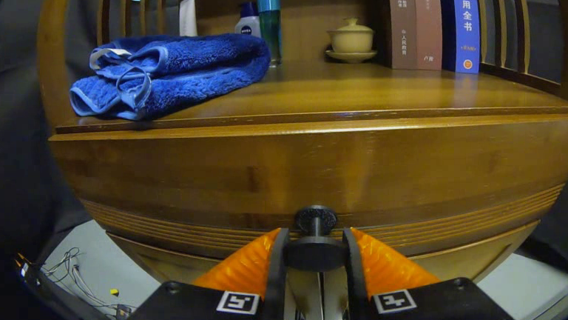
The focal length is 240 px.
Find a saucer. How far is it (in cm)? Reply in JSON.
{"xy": [352, 57], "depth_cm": 35.2}
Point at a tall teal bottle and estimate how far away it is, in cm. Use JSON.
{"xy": [269, 27], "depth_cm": 34.9}
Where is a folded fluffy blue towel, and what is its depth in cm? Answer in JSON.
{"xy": [171, 74], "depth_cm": 15.5}
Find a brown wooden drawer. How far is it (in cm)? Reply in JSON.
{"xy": [312, 172], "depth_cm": 12.7}
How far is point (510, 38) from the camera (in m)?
0.224
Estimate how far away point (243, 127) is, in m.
0.128
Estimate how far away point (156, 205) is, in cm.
14.0
